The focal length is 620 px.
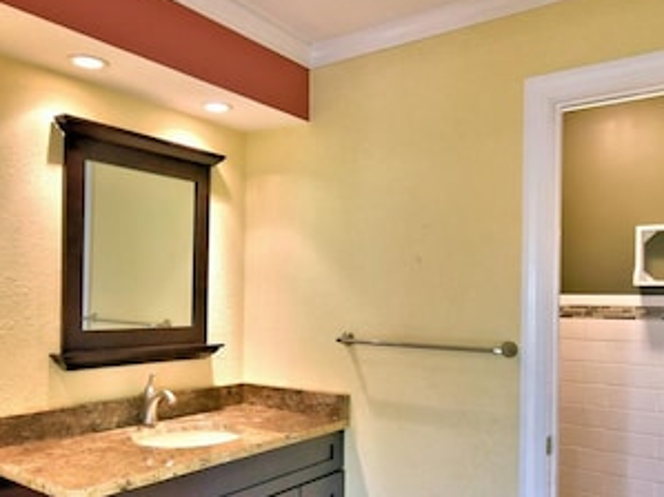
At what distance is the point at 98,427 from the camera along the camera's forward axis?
81.7 inches

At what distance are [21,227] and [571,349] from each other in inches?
102

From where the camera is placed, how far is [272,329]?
265 cm

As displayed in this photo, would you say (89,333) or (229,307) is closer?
(89,333)

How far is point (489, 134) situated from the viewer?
7.26 feet

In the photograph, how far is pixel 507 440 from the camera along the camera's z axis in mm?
2093

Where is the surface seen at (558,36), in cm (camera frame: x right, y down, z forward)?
(71, -67, 212)

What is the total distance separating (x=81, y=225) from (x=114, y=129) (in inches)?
14.1

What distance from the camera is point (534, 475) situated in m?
2.02

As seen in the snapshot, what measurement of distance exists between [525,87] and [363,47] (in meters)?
0.66

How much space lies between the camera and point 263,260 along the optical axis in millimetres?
2701

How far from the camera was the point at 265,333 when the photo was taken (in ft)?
8.73

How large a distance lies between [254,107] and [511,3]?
958mm

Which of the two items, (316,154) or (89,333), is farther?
(316,154)

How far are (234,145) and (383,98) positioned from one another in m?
0.70

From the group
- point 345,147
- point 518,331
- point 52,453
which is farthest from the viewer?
point 345,147

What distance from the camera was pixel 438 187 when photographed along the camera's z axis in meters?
2.30

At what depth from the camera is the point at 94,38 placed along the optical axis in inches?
69.9

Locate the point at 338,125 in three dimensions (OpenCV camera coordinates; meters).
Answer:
(0.01, -0.49, 2.55)

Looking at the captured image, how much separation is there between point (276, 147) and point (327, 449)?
1.29m

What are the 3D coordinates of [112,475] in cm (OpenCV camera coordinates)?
(-60, 62, 158)

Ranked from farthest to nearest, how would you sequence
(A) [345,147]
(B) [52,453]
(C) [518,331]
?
1. (A) [345,147]
2. (C) [518,331]
3. (B) [52,453]

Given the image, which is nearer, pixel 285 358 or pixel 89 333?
pixel 89 333
